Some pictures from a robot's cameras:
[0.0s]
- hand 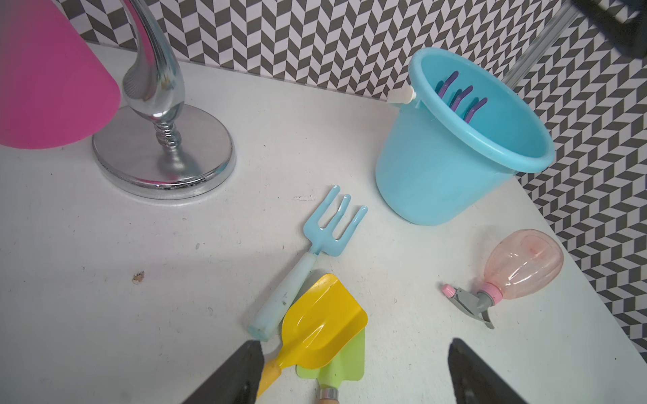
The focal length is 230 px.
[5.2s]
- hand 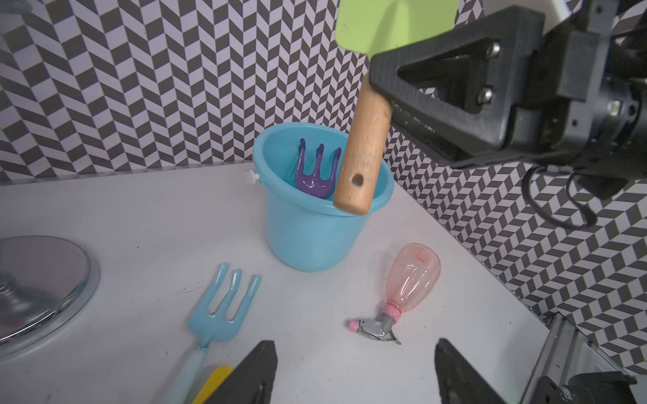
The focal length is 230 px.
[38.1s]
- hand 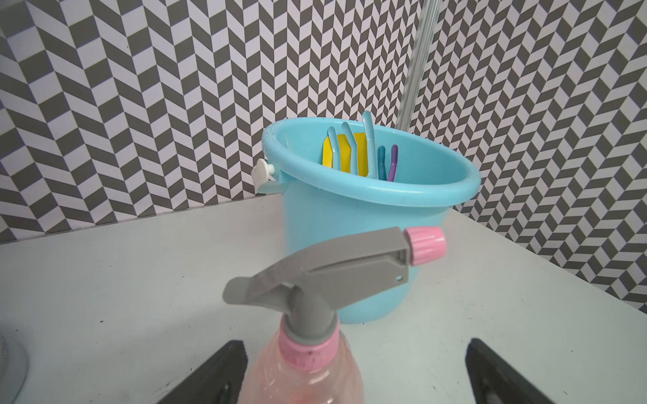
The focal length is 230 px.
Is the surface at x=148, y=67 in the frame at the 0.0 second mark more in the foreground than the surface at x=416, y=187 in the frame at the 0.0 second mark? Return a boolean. True
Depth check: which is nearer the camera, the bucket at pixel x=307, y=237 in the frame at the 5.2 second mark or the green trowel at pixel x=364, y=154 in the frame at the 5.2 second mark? The green trowel, it seems.
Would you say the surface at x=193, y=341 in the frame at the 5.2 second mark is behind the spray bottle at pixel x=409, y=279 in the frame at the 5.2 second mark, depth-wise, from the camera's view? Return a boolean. False
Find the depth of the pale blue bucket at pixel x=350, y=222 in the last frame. Somewhere near 18 cm.
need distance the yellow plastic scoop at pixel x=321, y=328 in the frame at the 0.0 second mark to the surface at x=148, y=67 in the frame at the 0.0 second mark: The distance is about 30 cm.
